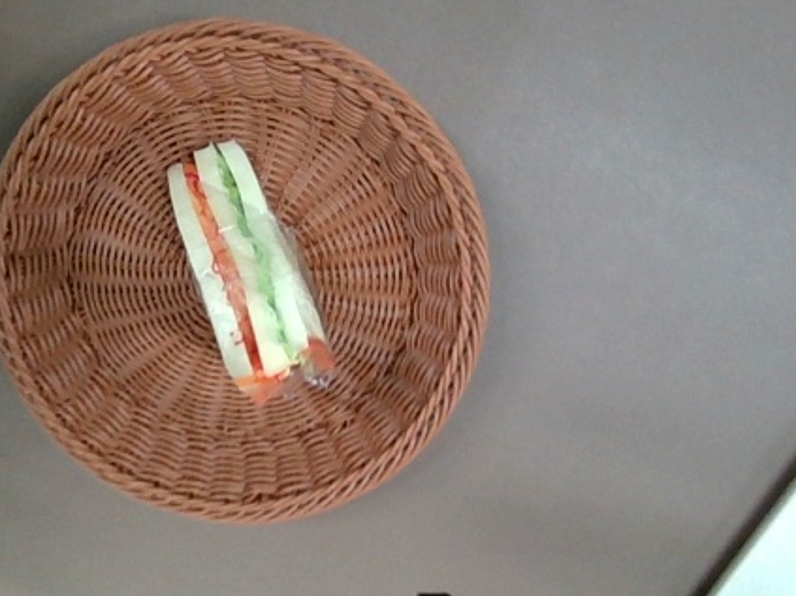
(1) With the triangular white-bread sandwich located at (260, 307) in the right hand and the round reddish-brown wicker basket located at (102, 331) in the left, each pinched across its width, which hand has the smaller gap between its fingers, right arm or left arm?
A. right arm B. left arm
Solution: A
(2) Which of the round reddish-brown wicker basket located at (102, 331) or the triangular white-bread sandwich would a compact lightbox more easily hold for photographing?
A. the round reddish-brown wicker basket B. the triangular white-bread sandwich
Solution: B
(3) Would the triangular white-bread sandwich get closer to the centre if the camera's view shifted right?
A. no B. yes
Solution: A
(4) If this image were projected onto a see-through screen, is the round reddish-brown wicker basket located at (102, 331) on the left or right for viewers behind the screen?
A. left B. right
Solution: B
